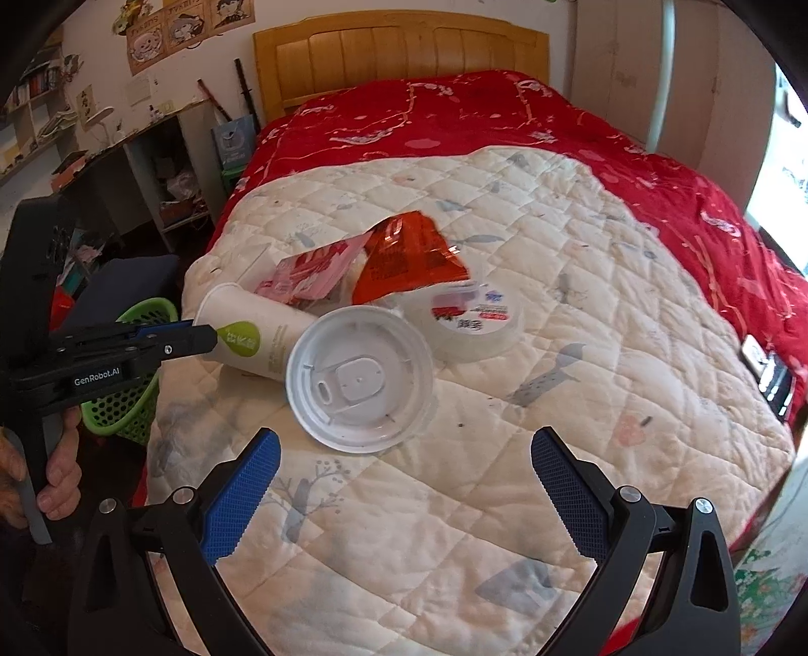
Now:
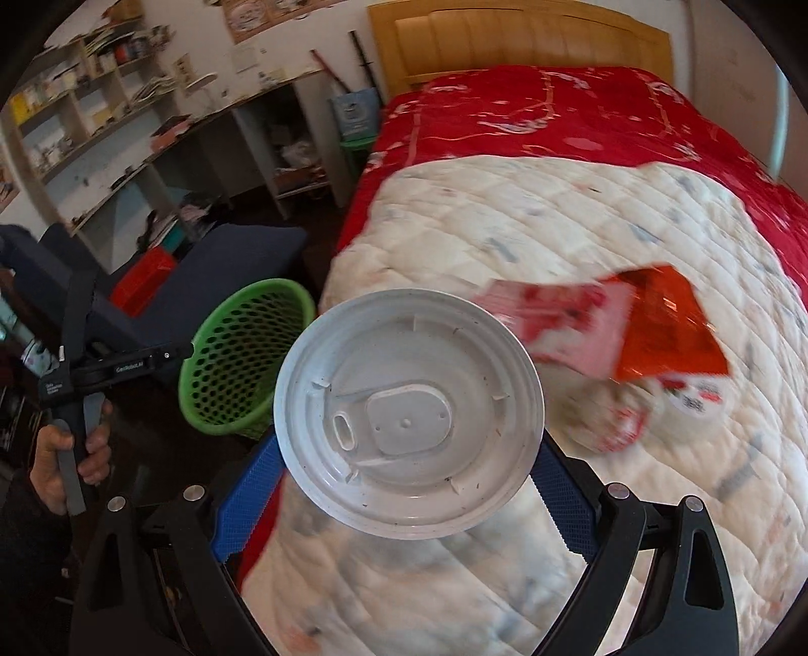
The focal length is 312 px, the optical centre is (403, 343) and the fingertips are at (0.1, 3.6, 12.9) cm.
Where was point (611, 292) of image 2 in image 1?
[352, 242]
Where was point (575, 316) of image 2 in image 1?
[321, 265]
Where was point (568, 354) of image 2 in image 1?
[305, 290]
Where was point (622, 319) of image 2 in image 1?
[355, 257]
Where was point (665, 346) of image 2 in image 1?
[396, 270]
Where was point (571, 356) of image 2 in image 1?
[307, 291]
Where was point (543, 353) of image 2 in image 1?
[293, 296]
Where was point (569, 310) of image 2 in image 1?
[320, 263]
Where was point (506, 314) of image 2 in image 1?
[283, 280]
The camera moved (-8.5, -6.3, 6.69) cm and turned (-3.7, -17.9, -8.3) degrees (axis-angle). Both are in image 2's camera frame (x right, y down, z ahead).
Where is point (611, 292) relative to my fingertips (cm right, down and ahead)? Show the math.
Match in image 1: (352, 242)
Lens distortion: too large to triangulate
Depth by eye ~ 16.4 cm
Right of the camera ~ 13.2 cm
Down from the camera ~ -3.2 cm
Offset = (right, down, depth) - fingertips = (13.2, -3.2, 16.4) - (0.1, 3.6, 12.9) = (13.1, -6.8, 3.5) cm
Between the fingers? no
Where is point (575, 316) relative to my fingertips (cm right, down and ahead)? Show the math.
Match in image 1: (321, 265)
Lens distortion: too large to triangulate
Depth by eye ~ 16.9 cm
Right of the camera ~ 10.5 cm
Down from the camera ~ -1.7 cm
Offset = (right, down, depth) - fingertips = (10.5, -1.7, 16.9) - (0.1, 3.6, 12.9) = (10.4, -5.3, 4.0) cm
Between the fingers? no
